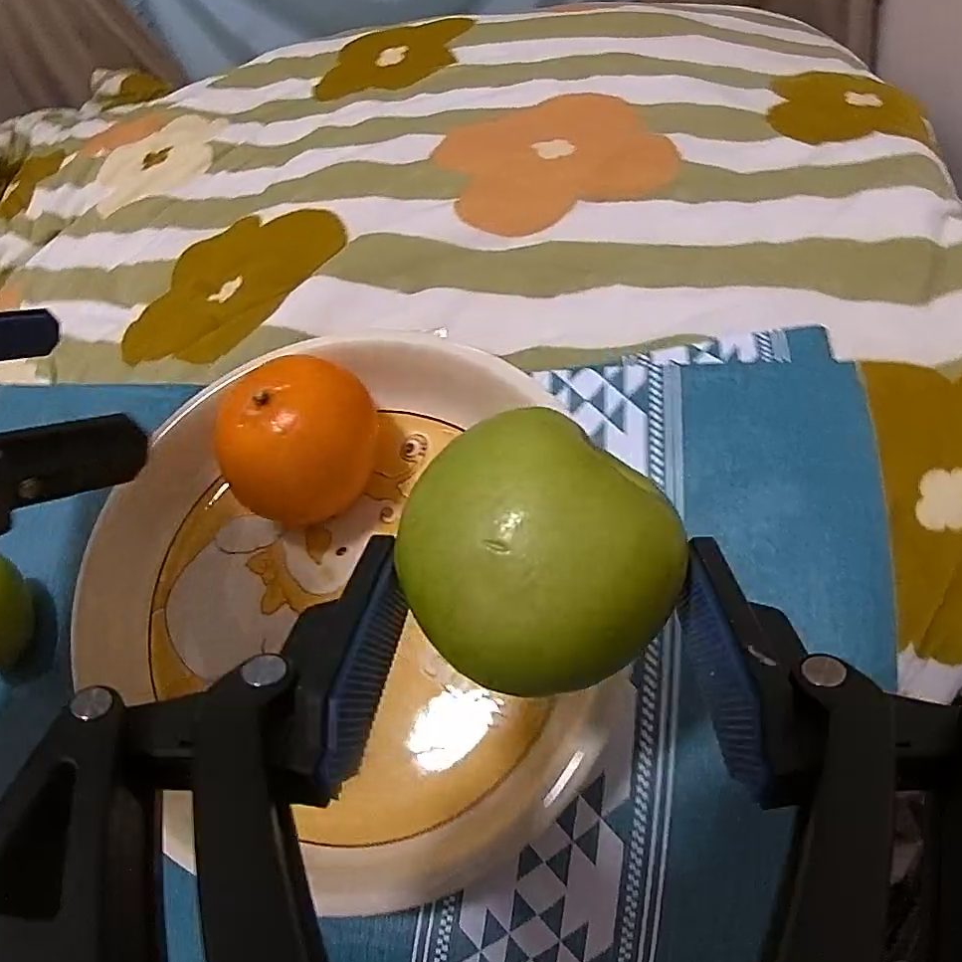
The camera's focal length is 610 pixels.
**Which way should I slide the crop box to centre the plate at x=191, y=587, left or right?**
left

**Which way should the gripper drift, right or left, to bump into the plate at x=191, y=587?**
left

